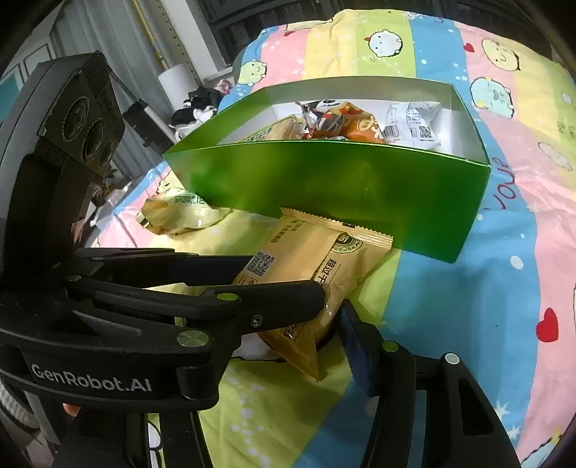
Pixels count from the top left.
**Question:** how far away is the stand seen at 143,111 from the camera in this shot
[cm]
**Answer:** 86.7 centimeters

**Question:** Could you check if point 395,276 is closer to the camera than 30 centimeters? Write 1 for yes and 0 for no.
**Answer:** 1

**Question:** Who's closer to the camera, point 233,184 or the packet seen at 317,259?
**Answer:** the packet seen at 317,259

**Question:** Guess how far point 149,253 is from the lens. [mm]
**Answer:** 116 millimeters

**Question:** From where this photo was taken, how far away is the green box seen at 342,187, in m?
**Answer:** 0.116 meters

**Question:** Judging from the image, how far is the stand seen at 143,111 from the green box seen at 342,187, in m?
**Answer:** 1.315 meters

